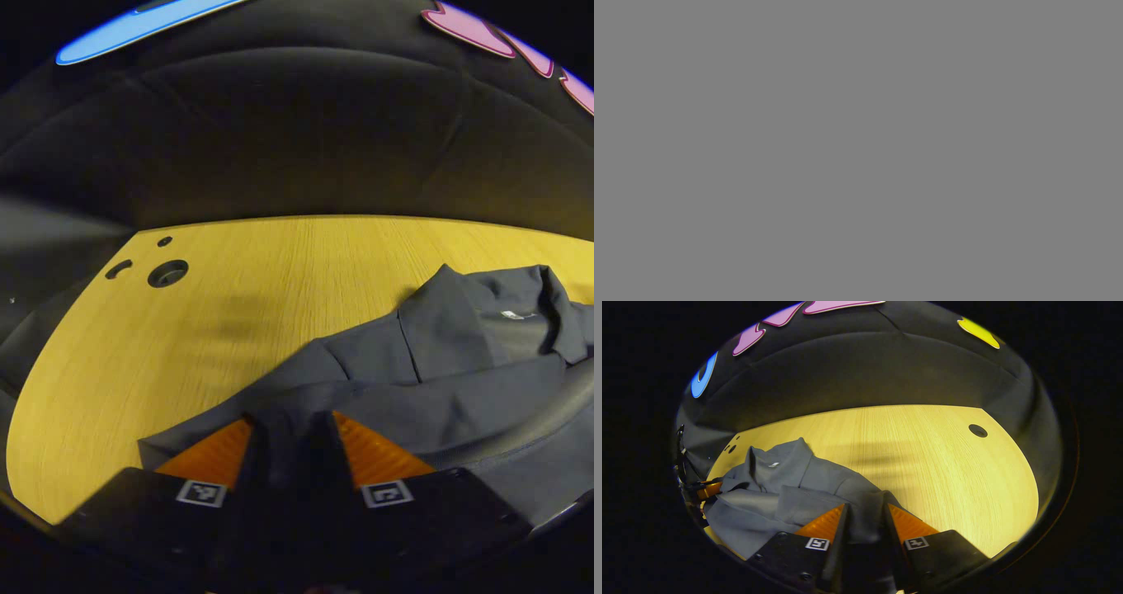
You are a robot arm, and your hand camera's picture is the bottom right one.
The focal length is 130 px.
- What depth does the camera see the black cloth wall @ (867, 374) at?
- 238 mm.
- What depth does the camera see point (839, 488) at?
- 171 mm.
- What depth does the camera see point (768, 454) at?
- 240 mm.
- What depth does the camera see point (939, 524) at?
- 113 mm.
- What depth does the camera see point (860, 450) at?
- 226 mm.
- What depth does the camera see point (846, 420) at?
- 303 mm.
